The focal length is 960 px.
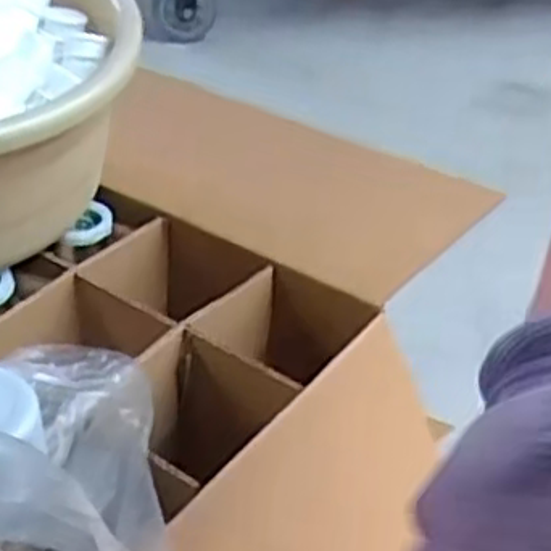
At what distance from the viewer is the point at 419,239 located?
921 millimetres

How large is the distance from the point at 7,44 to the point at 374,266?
1.308 feet

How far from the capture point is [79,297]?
77.7 centimetres

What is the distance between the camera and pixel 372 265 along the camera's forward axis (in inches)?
37.48

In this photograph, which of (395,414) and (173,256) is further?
(173,256)

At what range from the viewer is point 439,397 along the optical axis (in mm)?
1325

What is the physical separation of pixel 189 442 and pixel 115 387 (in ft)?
0.389

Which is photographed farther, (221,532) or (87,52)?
(87,52)

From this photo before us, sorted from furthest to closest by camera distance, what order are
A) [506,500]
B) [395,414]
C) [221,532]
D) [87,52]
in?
[87,52] → [395,414] → [221,532] → [506,500]

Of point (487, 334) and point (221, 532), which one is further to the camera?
point (487, 334)

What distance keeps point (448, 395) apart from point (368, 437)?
63.8 centimetres

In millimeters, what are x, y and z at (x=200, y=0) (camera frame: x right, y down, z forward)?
(-183, -656, 2365)

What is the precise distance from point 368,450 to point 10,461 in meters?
0.302

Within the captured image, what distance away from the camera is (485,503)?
0.670ft

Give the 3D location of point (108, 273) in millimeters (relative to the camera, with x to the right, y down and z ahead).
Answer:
(-141, -2, 806)

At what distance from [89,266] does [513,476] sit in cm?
63.3

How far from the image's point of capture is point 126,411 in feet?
2.056

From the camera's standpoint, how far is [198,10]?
2348 millimetres

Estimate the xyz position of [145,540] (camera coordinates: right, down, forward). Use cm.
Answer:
(-7.2, 14.8, 52.2)

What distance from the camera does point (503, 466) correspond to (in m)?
0.205

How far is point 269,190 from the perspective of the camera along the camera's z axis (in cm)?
85.4

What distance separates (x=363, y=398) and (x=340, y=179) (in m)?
0.233

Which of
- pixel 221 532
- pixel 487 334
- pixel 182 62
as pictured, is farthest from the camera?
pixel 182 62
